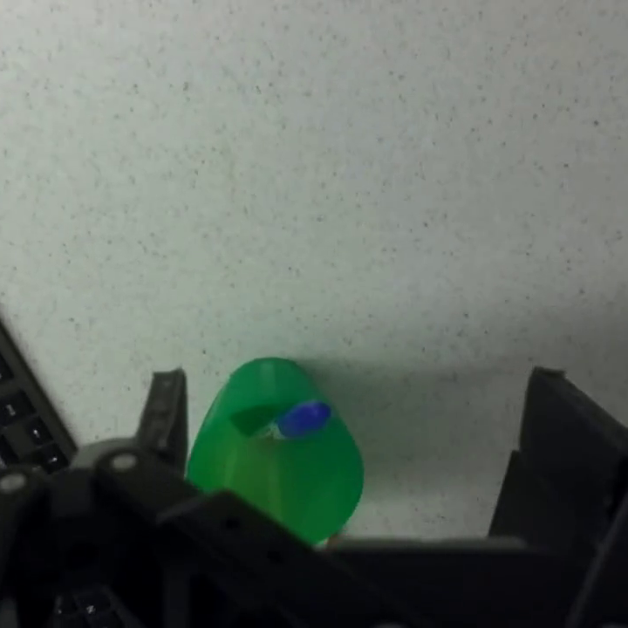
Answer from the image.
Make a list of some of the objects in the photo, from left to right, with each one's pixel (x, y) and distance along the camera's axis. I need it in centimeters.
- blue pen: [305, 419], 27.1 cm
- green plastic cup: [311, 484], 27.9 cm

